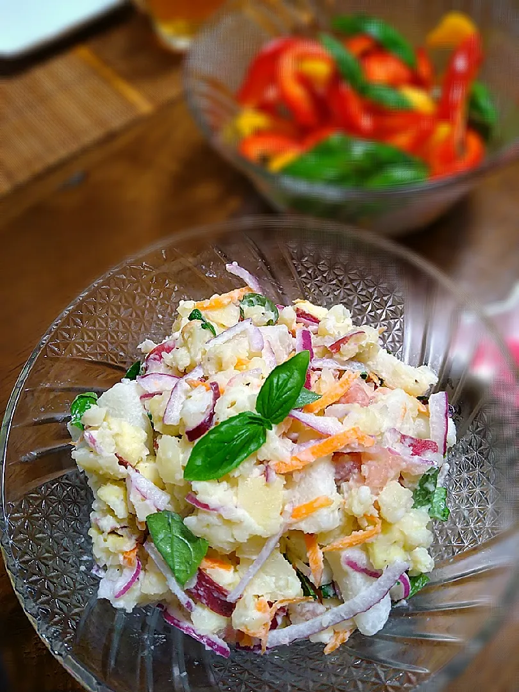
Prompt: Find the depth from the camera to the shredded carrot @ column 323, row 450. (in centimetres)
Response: roughly 35.3 cm

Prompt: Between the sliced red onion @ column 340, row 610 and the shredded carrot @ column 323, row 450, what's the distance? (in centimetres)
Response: roughly 5.6 cm

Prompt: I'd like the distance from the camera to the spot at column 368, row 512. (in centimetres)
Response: roughly 35.4 cm

